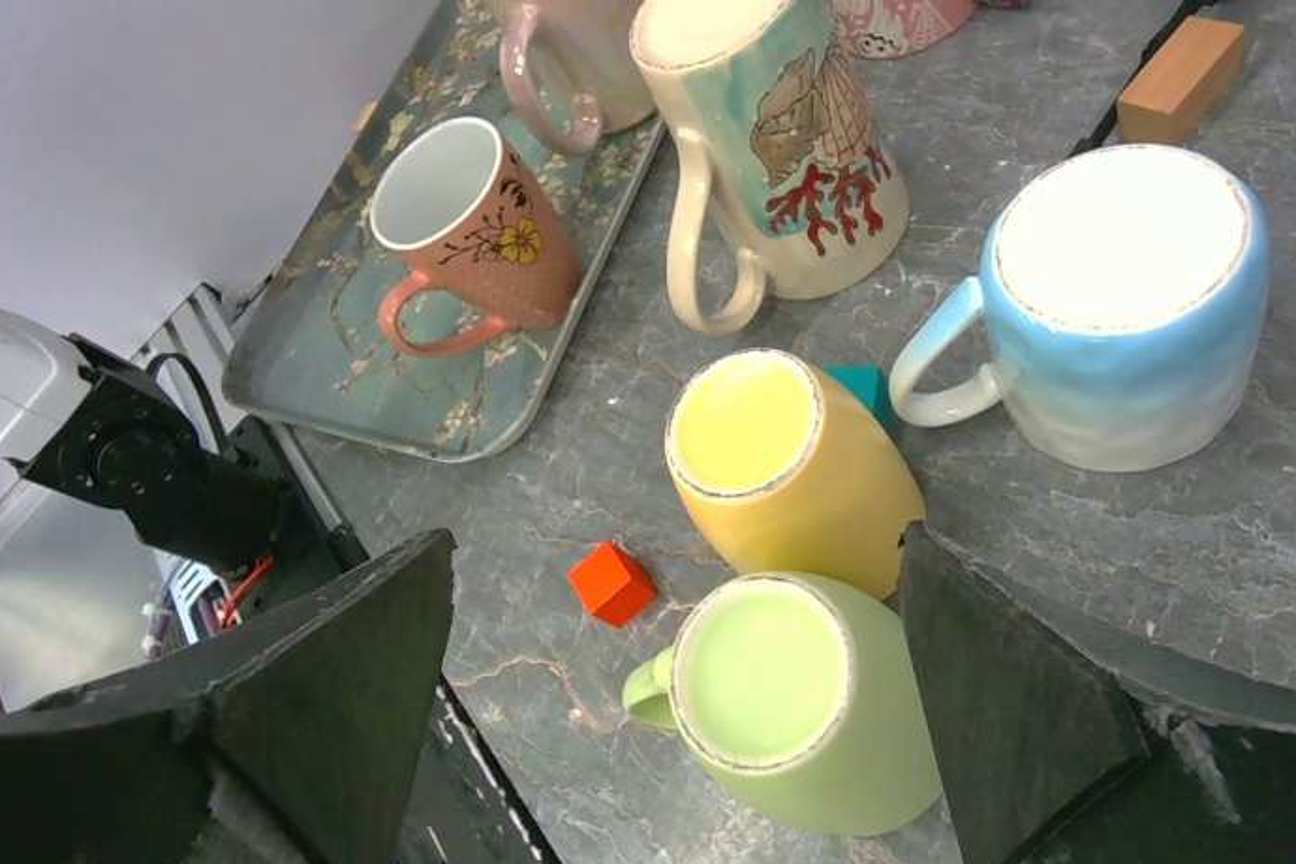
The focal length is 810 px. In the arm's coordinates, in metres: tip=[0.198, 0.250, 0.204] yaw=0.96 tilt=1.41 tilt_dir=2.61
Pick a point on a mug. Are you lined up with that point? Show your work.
Mug: pixel (1116, 292)
Spot straight below the gripper: (824, 663)
Offset right in the picture ≈ 0.098 m
Offset up in the picture ≈ 0.103 m
Picture right, in the arm's axes = (cos(yaw), sin(yaw)) = (cos(0.96), sin(0.96)) = (0.574, 0.819)
Picture up, in the arm's axes = (-sin(yaw), cos(yaw)) = (-0.819, 0.574)
Move = offset right × picture right + offset up × picture up = 0.098 × (0.574, 0.819) + 0.103 × (-0.819, 0.574) = (-0.028, 0.139) m
Target = tip + move = (0.198, 0.250) + (-0.028, 0.139) = (0.170, 0.389) m
Length of the move = √((-0.028)² + 0.139²) = 0.142 m
Lined up (within 0.02 m)? 0.142 ≥ 0.02, so no
